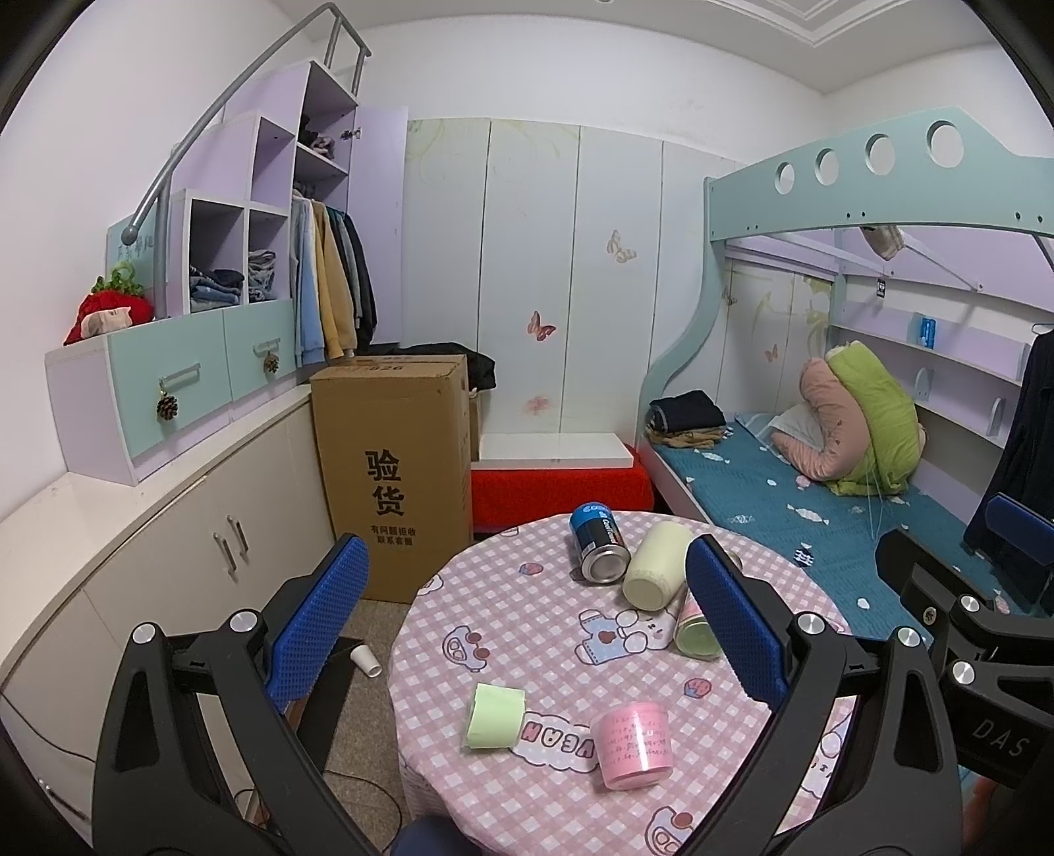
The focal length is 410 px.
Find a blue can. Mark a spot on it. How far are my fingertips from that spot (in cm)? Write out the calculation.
Where the fingertips would meet: at (526, 529), depth ≈ 13.1 cm
Blue can: at (601, 548), depth ≈ 47.7 cm
Forward = object depth − fingertip depth = 47.7 − 13.1 = 34.6 cm
Right of the fingertips ≈ 9.2 cm
Down from the fingertips ≈ 11.9 cm
Straight-line distance = √(forward² + right² + down²) = √(34.6² + 9.2² + 11.9²) = 37.7 cm
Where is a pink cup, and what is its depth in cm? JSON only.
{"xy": [631, 735], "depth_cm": 23.9}
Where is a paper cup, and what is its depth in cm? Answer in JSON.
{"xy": [363, 658], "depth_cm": 103.6}
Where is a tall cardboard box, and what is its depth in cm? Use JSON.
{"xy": [389, 417], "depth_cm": 108.8}
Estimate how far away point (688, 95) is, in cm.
138.4
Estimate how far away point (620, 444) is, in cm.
177.9
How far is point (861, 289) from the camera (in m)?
1.527
